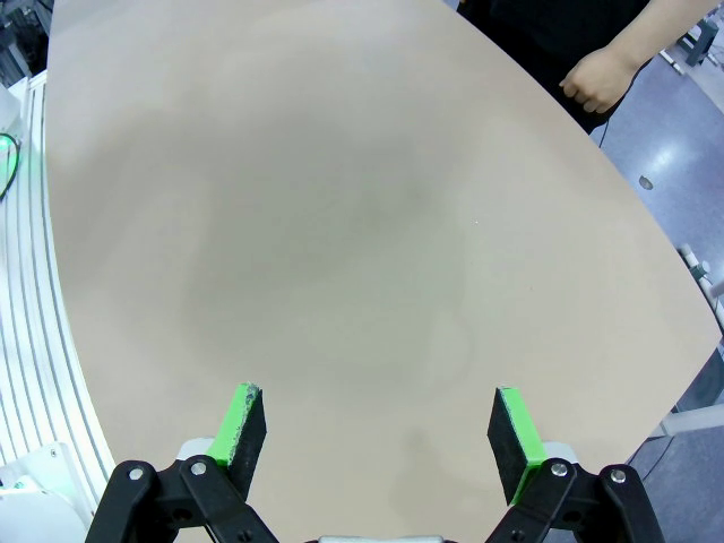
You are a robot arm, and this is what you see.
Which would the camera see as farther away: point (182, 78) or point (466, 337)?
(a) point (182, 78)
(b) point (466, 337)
a

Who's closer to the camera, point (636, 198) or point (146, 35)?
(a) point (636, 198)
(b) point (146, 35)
a

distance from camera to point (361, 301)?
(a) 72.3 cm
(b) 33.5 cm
b

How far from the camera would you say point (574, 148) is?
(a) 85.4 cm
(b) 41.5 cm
b

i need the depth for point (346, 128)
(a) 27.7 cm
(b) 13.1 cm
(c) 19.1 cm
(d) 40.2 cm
d

